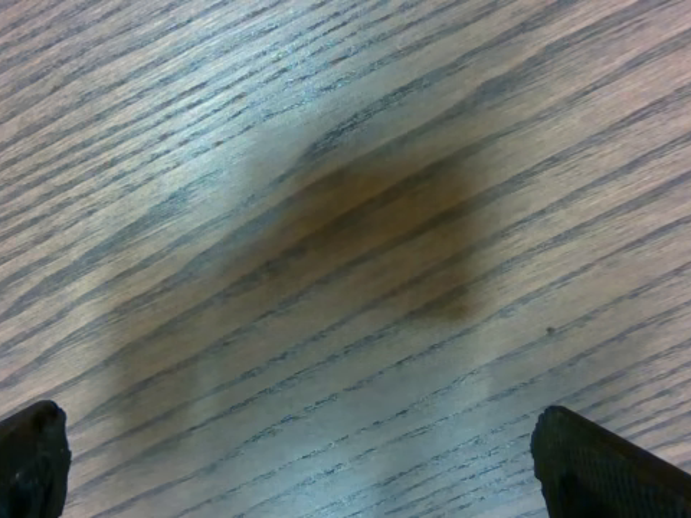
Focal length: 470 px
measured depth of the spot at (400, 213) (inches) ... 4.7
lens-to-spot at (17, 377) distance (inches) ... 4.9
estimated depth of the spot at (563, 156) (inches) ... 4.6
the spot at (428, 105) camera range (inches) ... 4.5
